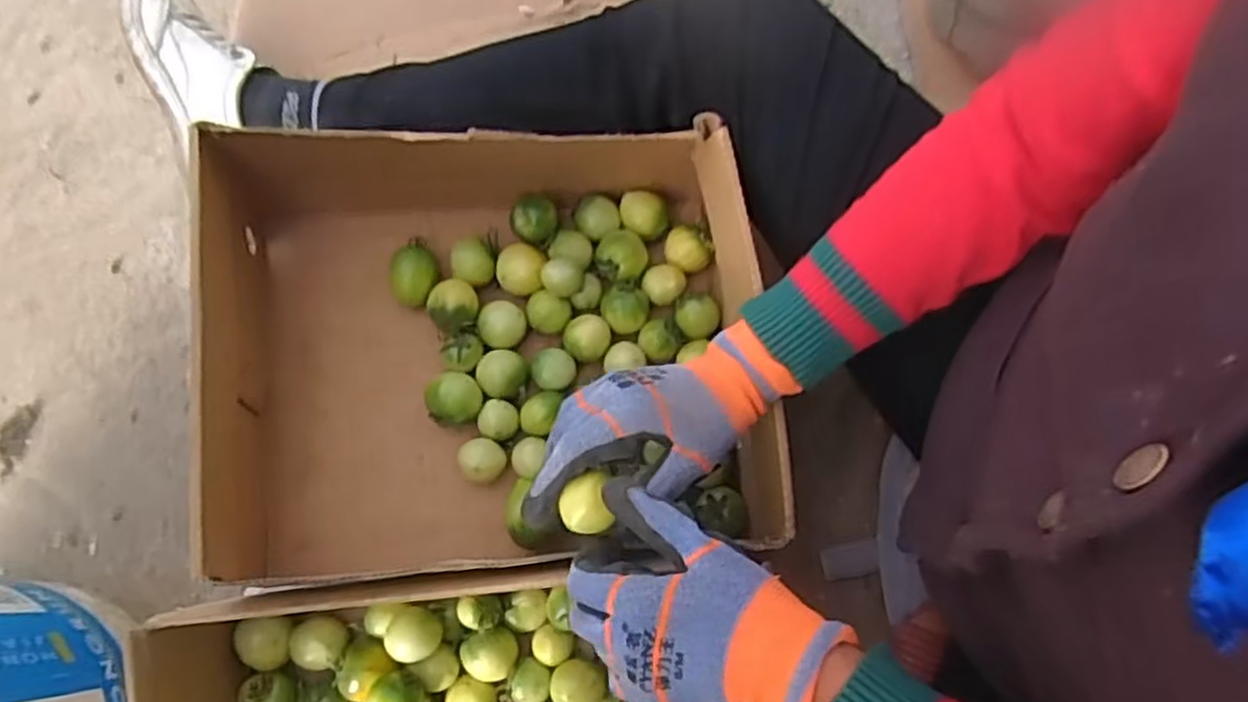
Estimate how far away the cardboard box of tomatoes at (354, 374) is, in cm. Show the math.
Edges: (192, 408), (779, 408)
Actual size ~ 38.5 cm
Size in pixels = 779 - 192 = 587 px
Focal length ~ 790 px
Distance = focal length * actual size / size in pixels = 790 * 38.5 / 587 = 51.8 cm
